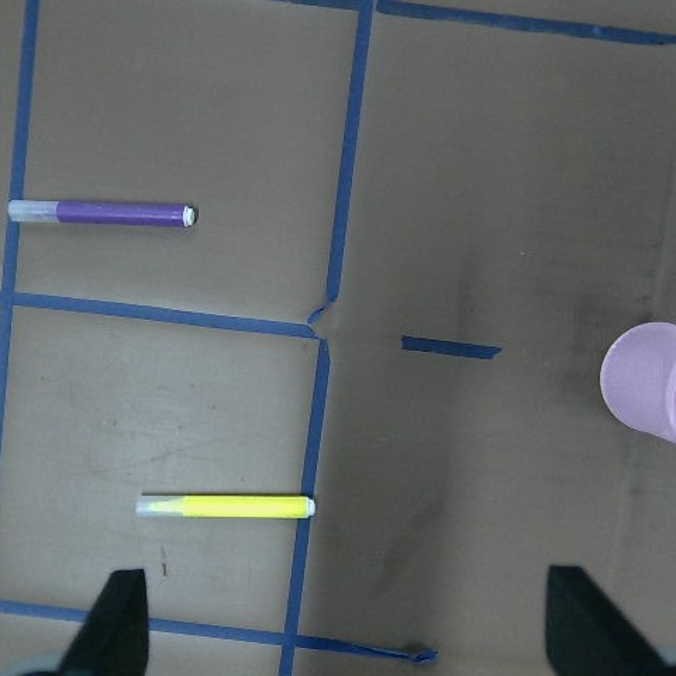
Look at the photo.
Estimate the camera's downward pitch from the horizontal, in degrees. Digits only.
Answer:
85
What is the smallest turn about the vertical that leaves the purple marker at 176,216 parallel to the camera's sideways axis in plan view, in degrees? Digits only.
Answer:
2
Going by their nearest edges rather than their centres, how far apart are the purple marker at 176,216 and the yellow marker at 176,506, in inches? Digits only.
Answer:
7.8
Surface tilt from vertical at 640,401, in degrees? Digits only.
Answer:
3
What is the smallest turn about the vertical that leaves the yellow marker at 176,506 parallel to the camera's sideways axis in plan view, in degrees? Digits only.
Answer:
1
